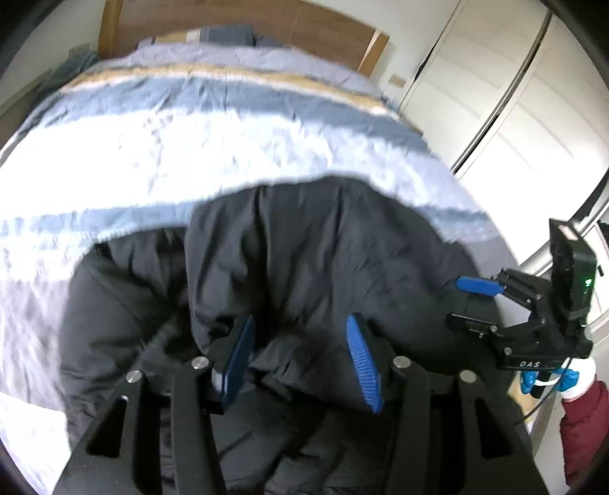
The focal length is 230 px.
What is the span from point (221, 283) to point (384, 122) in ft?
3.357

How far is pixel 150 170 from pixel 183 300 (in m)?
0.254

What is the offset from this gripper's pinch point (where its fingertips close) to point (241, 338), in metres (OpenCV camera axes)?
(-0.025, 0.000, -0.039)

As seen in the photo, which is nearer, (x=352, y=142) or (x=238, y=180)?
(x=238, y=180)

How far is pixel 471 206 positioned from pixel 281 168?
27.10 inches

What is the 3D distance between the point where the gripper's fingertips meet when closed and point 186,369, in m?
0.075

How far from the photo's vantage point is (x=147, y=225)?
0.808ft

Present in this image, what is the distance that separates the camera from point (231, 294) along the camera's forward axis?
14.7 centimetres

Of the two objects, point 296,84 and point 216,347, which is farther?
point 296,84

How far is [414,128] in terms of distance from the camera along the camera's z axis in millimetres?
1499

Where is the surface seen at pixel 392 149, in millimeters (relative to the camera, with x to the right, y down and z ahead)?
(296, -349, 667)

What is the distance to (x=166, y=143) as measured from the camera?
0.339m

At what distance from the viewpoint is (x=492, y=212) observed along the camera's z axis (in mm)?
1135

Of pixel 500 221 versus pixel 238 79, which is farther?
pixel 500 221

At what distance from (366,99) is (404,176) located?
790mm

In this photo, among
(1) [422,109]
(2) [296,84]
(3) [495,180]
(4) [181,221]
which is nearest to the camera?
(4) [181,221]

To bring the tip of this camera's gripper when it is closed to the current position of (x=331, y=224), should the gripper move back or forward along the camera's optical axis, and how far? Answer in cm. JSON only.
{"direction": "forward", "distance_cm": 6.7}

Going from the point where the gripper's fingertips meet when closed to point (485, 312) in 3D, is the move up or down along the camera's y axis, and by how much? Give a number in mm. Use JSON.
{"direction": "down", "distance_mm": 35}

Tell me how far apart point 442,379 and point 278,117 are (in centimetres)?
61.5

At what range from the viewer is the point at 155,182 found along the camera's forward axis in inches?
11.25

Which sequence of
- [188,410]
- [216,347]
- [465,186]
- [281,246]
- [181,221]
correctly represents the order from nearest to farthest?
[188,410] < [216,347] < [281,246] < [181,221] < [465,186]

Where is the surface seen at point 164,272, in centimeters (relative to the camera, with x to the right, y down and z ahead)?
(-11.7, 1.4, 17.5)

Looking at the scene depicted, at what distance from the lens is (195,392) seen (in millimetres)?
58

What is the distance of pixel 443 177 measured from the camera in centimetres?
71.0

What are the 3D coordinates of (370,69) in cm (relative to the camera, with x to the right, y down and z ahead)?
(50.8, -137.3, 126.3)

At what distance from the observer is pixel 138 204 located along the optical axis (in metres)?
0.257

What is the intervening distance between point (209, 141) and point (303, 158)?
0.186 metres
